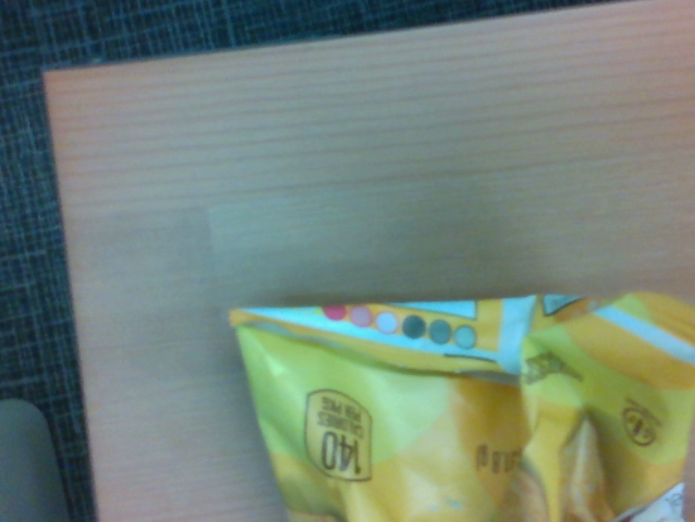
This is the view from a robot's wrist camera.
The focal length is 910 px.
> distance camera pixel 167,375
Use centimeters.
22.4 centimeters
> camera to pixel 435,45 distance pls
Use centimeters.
22.4 centimeters
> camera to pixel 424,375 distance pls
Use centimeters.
18.3 centimeters
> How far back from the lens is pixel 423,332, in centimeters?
18.4 centimeters
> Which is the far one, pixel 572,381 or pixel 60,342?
Pixel 60,342
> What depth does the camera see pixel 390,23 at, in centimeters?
67.5 centimeters
